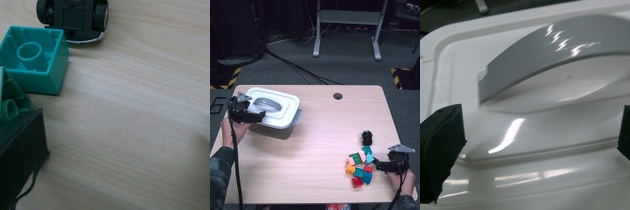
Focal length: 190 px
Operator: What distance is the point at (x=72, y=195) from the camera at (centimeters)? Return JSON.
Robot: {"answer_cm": 9.0}
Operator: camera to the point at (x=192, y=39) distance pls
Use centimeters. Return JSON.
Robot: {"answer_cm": 13.3}
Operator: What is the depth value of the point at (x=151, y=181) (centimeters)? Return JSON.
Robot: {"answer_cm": 9.1}
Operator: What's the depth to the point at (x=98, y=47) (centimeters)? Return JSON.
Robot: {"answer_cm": 13.3}
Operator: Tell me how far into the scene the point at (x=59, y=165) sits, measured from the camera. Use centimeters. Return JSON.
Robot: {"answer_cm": 9.7}
